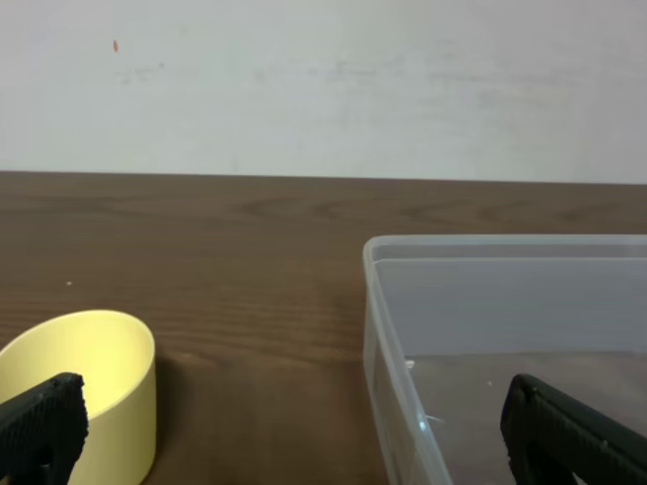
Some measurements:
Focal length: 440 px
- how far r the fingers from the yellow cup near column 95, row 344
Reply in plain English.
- About 7.2 in straight-line.
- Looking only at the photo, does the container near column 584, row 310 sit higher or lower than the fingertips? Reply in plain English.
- The container near column 584, row 310 is higher in the photo.
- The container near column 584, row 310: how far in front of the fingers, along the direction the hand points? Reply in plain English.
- Something like 7.5 in.
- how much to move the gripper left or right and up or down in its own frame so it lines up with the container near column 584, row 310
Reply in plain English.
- Shift 8.4 in right and 4.3 in down.
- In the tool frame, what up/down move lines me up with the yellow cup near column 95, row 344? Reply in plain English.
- It's 3.4 in down.
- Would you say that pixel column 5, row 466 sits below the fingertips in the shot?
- Yes.
